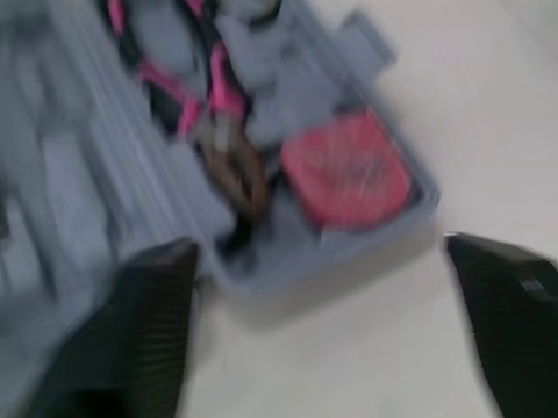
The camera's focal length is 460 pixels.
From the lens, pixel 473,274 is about 89 millimeters away.
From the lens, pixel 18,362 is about 168 millimeters away.
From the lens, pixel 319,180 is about 211 millimeters away.
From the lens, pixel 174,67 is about 246 millimeters away.
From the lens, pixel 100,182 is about 203 millimeters away.
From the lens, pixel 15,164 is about 205 millimeters away.
